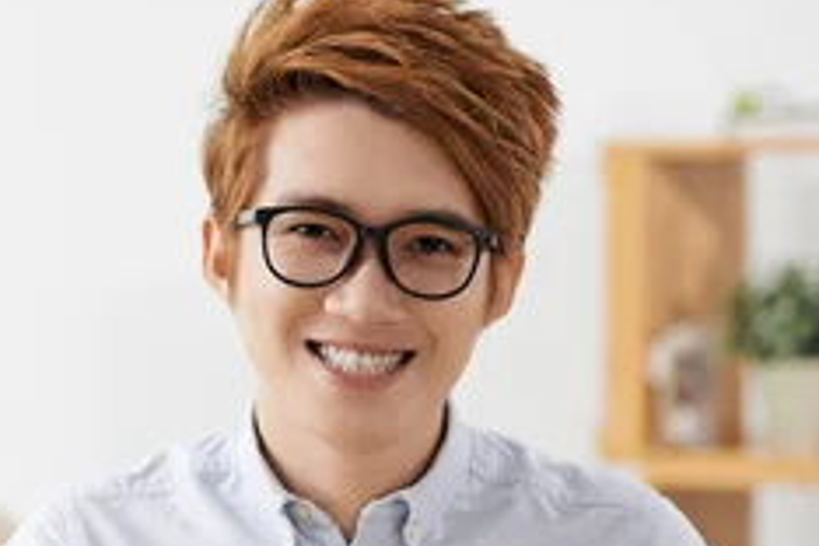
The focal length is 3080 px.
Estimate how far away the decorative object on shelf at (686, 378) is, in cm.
445.7
